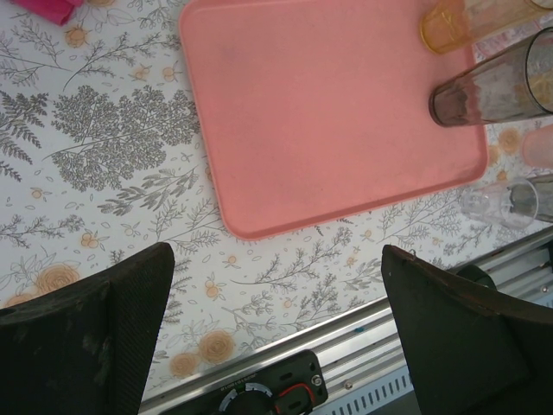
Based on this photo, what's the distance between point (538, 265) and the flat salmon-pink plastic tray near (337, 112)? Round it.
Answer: about 41 centimetres
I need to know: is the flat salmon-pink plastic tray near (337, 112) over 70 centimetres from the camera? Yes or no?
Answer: no
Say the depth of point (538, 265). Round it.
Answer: about 52 centimetres
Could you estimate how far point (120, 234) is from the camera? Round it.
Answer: about 36 centimetres
